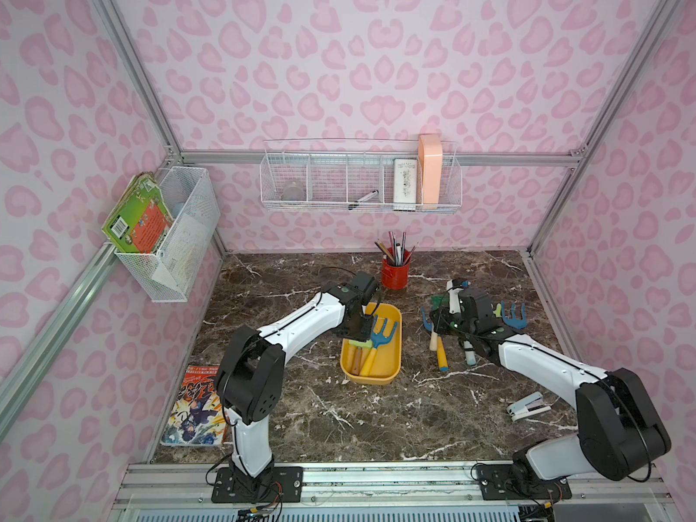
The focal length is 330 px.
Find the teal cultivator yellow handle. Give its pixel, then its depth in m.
(514, 321), 1.037 m
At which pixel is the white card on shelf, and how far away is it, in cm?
(406, 171), 93.7 cm
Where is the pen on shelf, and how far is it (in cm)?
(374, 193), 100.7 cm
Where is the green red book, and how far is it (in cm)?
(139, 221), 73.4 cm
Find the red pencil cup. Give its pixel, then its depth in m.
(394, 270), 1.071 m
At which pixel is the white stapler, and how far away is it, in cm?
(534, 404), 84.7 cm
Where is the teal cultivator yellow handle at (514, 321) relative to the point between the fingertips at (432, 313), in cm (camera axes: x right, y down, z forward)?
28.9, 4.0, 12.4
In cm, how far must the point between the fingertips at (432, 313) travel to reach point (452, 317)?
11.4
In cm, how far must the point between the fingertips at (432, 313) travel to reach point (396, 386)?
22.4
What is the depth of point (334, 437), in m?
0.822
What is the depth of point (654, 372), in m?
0.782
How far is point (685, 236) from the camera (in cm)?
69.8
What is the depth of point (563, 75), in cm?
82.7
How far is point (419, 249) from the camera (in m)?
1.261
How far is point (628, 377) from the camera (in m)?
0.461
